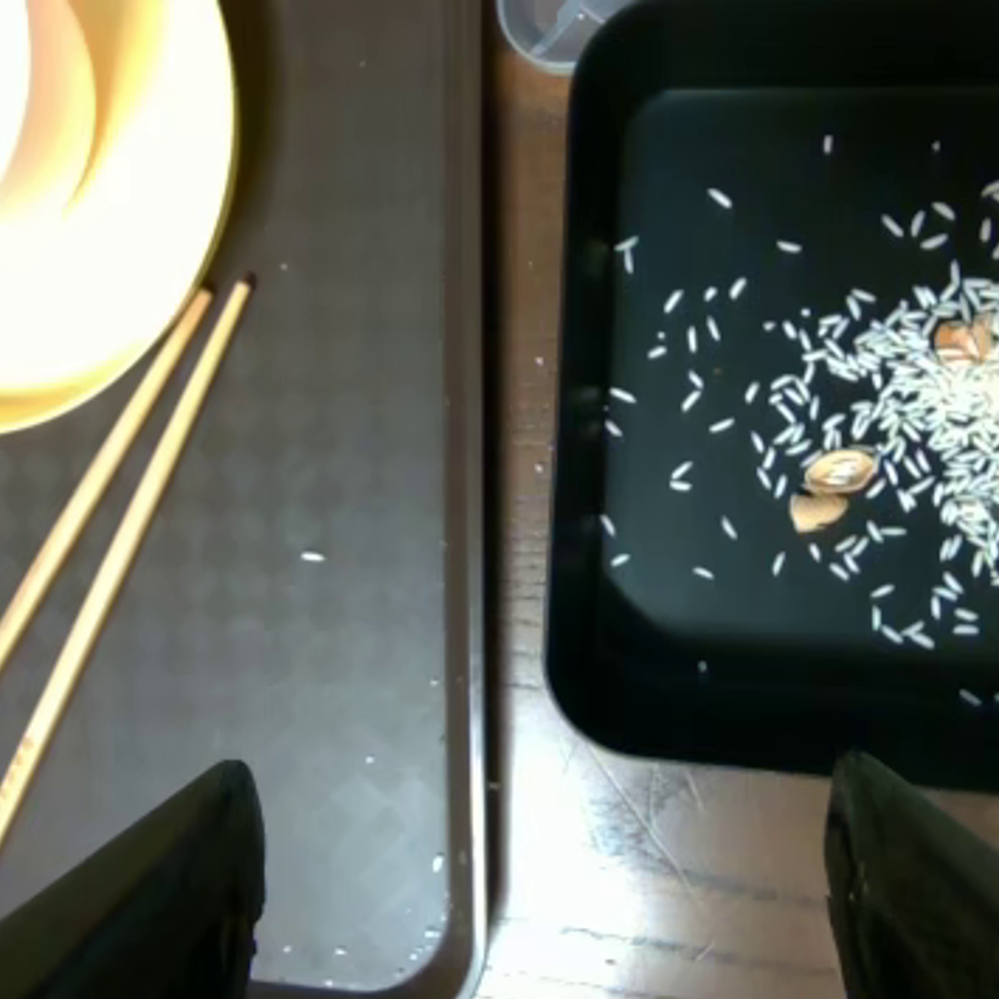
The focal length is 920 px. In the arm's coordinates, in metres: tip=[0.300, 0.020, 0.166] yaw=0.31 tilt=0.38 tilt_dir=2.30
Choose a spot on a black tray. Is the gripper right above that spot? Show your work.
Black tray: at (738, 671)
Where the gripper would land: (624, 571)
Error right in the image: about 0.033 m
Error up in the image: about -0.028 m
Image right, in the arm's axes = (cos(yaw), sin(yaw)) = (cos(0.31), sin(0.31)) = (0.952, 0.305)
Image up, in the arm's axes = (-sin(yaw), cos(yaw)) = (-0.305, 0.952)
Move = error right * image right + error up * image up = 0.033 * (0.952, 0.305) + (-0.028) * (-0.305, 0.952) = (0.040, -0.017) m
Target = tip + move = (0.300, 0.020) + (0.040, -0.017) = (0.340, 0.003) m
Length of the move = sqrt(0.040^2 + (-0.017)^2) = 0.043 m
Lined up (within 0.02 m)? 0.043 >= 0.02, so no
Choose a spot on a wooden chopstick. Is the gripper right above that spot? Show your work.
Wooden chopstick: at (113, 451)
Where the gripper would land: (624, 571)
Error right in the image: about -0.163 m
Error up in the image: about 0.033 m
Image right, in the arm's axes = (cos(yaw), sin(yaw)) = (cos(0.31), sin(0.31)) = (0.952, 0.305)
Image up, in the arm's axes = (-sin(yaw), cos(yaw)) = (-0.305, 0.952)
Move = error right * image right + error up * image up = -0.163 * (0.952, 0.305) + 0.033 * (-0.305, 0.952) = (-0.165, -0.018) m
Target = tip + move = (0.300, 0.020) + (-0.165, -0.018) = (0.135, 0.002) m
Length of the move = sqrt((-0.165)^2 + (-0.018)^2) = 0.166 m
Lined up (within 0.02 m)? 0.166 >= 0.02, so no
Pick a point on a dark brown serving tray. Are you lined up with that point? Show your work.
Dark brown serving tray: at (288, 662)
Where the gripper would land: (624, 571)
Error right in the image: about -0.106 m
Error up in the image: about -0.033 m
Image right, in the arm's axes = (cos(yaw), sin(yaw)) = (cos(0.31), sin(0.31)) = (0.952, 0.305)
Image up, in the arm's axes = (-sin(yaw), cos(yaw)) = (-0.305, 0.952)
Move = error right * image right + error up * image up = -0.106 * (0.952, 0.305) + (-0.033) * (-0.305, 0.952) = (-0.091, -0.064) m
Target = tip + move = (0.300, 0.020) + (-0.091, -0.064) = (0.209, -0.044) m
Length of the move = sqrt((-0.091)^2 + (-0.064)^2) = 0.111 m
Lined up (within 0.02 m)? 0.111 >= 0.02, so no
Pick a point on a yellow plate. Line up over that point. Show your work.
Yellow plate: at (57, 325)
Where the gripper would land: (624, 571)
Error right in the image: about -0.178 m
Error up in the image: about 0.073 m
Image right, in the arm's axes = (cos(yaw), sin(yaw)) = (cos(0.31), sin(0.31)) = (0.952, 0.305)
Image up, in the arm's axes = (-sin(yaw), cos(yaw)) = (-0.305, 0.952)
Move = error right * image right + error up * image up = -0.178 * (0.952, 0.305) + 0.073 * (-0.305, 0.952) = (-0.192, 0.015) m
Target = tip + move = (0.300, 0.020) + (-0.192, 0.015) = (0.108, 0.035) m
Length of the move = sqrt((-0.192)^2 + 0.015^2) = 0.193 m
Lined up already (within 0.02 m)? 0.193 >= 0.02, so no
